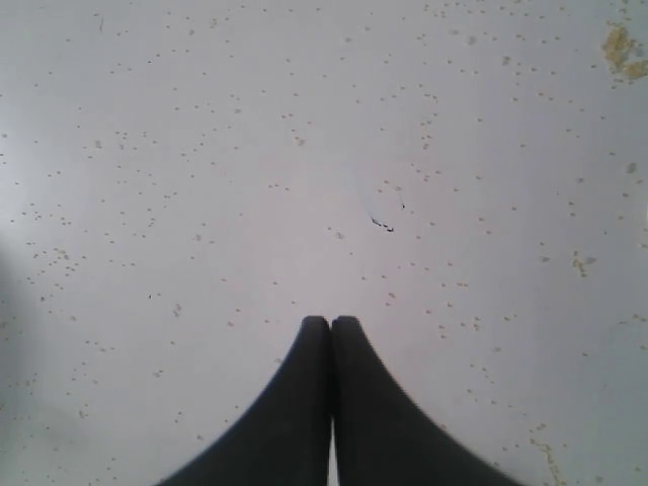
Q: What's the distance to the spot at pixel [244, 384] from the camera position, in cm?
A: 31.3
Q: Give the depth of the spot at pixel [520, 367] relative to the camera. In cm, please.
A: 26.5
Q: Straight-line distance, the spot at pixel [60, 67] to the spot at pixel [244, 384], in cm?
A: 27.6
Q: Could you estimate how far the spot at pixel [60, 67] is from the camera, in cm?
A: 38.5
